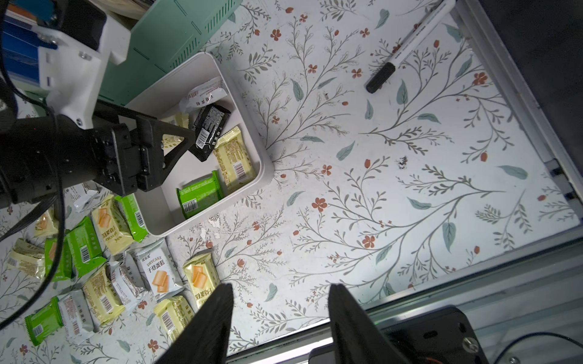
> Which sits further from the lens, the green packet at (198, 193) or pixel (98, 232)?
It would be pixel (98, 232).
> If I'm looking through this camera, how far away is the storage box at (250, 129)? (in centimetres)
That's 29 cm.
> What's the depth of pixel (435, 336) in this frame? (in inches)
Estimated at 10 in.
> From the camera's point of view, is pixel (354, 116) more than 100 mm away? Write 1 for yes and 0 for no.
1
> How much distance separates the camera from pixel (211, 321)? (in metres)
0.07 m, roughly.
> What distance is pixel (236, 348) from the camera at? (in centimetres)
The depth is 30 cm.
